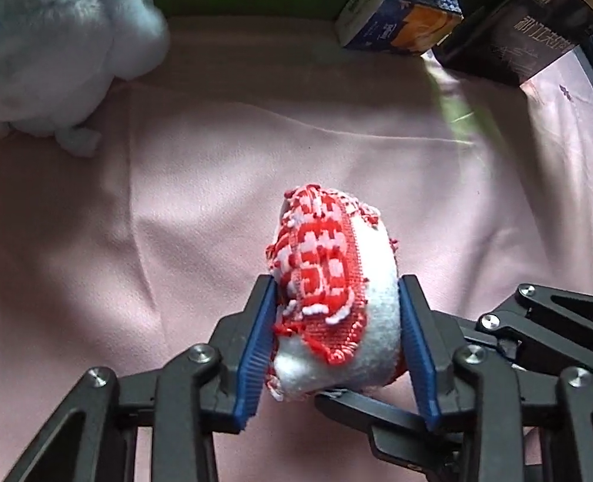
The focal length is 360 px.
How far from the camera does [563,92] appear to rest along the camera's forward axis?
1.098 ft

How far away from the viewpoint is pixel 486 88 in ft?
0.818

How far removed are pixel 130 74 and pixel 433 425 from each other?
6.46 inches

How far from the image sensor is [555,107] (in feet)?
0.997

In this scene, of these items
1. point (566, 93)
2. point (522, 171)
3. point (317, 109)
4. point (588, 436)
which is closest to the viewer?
point (588, 436)

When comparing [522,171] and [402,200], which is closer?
[402,200]

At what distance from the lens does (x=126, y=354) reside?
0.392 feet

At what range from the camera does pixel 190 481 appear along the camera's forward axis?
1.90 inches

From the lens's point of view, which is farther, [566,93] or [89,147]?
[566,93]

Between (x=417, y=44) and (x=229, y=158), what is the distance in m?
0.156

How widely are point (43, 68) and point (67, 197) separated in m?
0.061

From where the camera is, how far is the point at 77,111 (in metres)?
0.117

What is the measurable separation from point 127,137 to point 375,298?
12.1 centimetres

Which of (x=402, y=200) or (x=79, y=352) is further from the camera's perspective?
(x=402, y=200)

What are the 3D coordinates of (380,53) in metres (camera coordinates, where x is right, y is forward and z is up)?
(0.054, 0.212, 0.125)

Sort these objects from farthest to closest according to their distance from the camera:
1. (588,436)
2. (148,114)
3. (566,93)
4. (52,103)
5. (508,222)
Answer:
1. (566,93)
2. (508,222)
3. (148,114)
4. (52,103)
5. (588,436)

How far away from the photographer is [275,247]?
115mm

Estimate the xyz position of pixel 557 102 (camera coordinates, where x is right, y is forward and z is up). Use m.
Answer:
(0.298, 0.312, 0.153)

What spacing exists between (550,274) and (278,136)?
21.5cm

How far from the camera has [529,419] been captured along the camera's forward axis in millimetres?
63

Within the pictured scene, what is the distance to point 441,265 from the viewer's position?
181 millimetres

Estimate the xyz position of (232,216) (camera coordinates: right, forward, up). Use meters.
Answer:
(-0.027, 0.149, 0.010)

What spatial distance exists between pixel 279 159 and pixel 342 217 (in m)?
0.065
